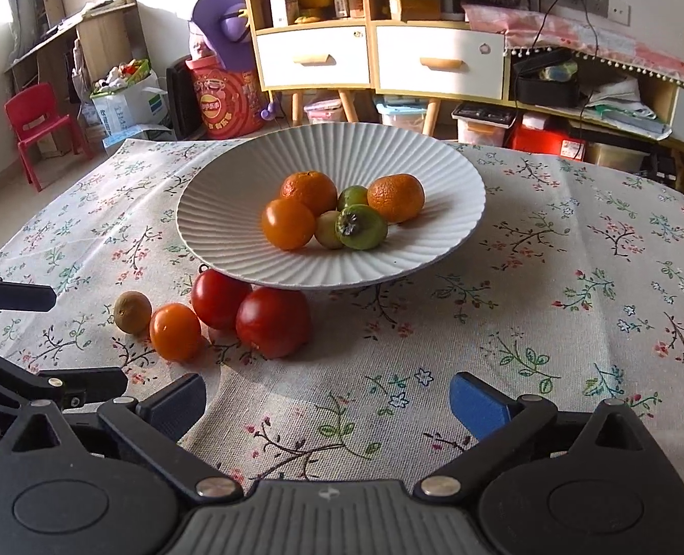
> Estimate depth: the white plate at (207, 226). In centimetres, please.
Its depth is about 23.3 centimetres.
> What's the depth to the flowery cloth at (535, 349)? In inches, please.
I'd say 7.0 inches.
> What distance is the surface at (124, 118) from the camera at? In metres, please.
1.295 metres.
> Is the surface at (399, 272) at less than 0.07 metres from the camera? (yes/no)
No.
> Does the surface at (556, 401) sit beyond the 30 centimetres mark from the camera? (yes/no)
No.
